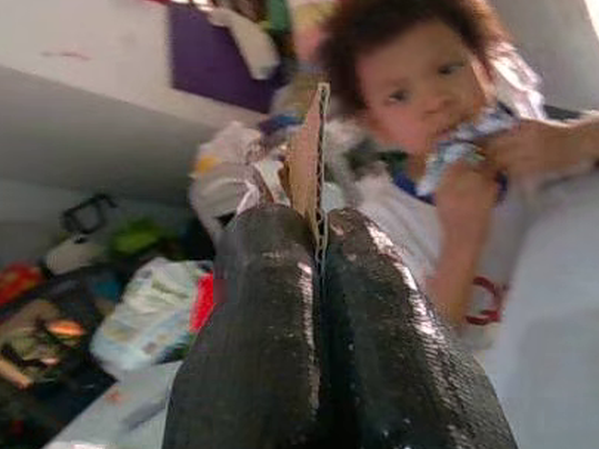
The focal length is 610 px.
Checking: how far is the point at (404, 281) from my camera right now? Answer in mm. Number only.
74
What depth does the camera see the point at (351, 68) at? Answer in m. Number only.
0.638
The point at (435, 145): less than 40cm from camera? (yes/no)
no
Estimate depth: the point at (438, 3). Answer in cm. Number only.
59.6
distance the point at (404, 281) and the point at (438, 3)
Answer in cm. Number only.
58.5
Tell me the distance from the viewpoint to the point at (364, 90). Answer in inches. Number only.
25.2
